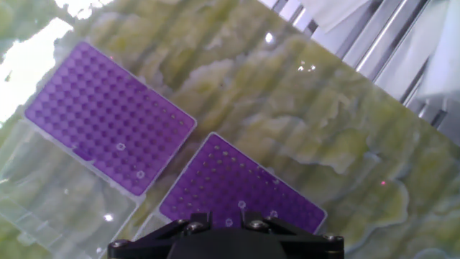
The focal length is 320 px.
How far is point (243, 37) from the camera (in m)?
0.33
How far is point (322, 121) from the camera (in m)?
0.33
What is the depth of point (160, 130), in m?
0.27
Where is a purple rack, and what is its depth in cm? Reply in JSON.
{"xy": [123, 129], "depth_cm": 27.2}
